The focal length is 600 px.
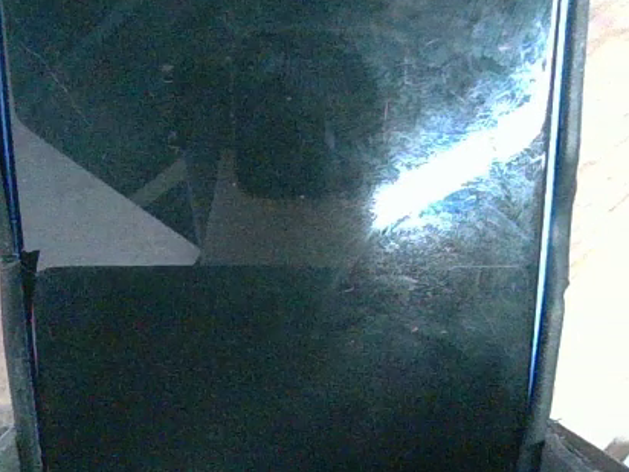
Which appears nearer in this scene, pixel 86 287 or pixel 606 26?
pixel 86 287

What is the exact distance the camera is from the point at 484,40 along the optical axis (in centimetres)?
7.2

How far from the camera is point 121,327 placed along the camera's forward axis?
0.256ft

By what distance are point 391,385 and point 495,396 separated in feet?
0.05

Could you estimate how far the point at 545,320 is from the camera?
0.262 ft

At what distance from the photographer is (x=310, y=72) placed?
72mm

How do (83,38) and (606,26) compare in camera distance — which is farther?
(606,26)

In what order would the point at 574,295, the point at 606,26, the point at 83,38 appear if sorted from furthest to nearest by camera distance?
the point at 606,26 > the point at 574,295 > the point at 83,38

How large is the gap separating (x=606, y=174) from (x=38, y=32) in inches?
13.25

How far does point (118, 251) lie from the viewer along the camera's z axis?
0.08 meters

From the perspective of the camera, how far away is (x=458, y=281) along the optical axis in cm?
7.8

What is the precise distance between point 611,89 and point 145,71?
0.36 m

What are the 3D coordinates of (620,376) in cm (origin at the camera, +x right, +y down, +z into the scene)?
(14.9, 6.9, 30.1)

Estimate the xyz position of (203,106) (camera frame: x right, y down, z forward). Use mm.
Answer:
(-14, -16, 73)

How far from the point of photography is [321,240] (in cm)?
7.7

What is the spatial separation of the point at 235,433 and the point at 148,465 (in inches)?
0.52

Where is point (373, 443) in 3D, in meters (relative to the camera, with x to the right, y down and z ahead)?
(0.008, 0.028, 0.082)

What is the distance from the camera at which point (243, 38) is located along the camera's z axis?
7.1 centimetres

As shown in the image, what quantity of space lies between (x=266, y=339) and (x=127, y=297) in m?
0.02

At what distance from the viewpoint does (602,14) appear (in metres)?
0.39

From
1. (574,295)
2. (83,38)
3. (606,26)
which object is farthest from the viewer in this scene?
(606,26)

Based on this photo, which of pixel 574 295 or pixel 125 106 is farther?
pixel 574 295
